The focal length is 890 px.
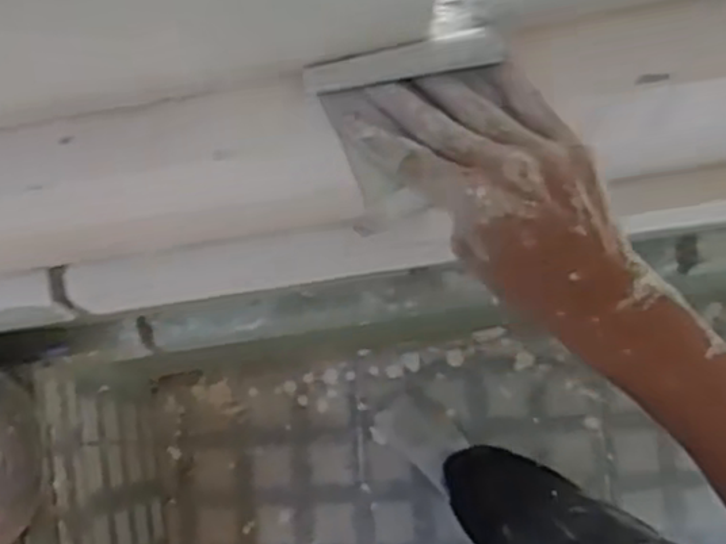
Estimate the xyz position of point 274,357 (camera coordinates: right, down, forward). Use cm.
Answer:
(-16.1, 15.1, 154.9)

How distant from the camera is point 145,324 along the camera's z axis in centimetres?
105.1

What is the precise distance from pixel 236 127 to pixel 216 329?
559mm

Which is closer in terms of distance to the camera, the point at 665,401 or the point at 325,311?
the point at 665,401

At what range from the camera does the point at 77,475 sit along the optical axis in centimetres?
110.1

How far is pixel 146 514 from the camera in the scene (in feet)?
4.588

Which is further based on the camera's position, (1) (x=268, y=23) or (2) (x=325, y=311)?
(2) (x=325, y=311)

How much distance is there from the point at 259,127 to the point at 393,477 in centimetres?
108.8

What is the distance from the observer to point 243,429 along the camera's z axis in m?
1.533

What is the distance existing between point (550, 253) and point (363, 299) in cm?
62.0

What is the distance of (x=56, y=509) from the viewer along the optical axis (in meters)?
0.996

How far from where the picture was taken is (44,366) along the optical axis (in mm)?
1036

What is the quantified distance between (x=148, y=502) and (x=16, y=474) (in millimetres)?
599

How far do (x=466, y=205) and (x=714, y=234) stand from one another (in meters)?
0.695

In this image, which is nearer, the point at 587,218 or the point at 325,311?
the point at 587,218

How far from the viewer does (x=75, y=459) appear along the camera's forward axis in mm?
1093

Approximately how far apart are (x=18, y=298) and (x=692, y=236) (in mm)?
723

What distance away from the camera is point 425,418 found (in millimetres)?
1536

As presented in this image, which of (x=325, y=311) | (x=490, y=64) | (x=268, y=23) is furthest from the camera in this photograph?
(x=325, y=311)

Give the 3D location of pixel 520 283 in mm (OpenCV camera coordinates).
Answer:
(74, 6, 443)

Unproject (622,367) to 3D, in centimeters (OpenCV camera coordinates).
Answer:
(12.3, 4.7, 44.9)

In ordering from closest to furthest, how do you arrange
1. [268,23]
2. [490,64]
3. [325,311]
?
[268,23] < [490,64] < [325,311]

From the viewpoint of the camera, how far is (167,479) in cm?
150.8
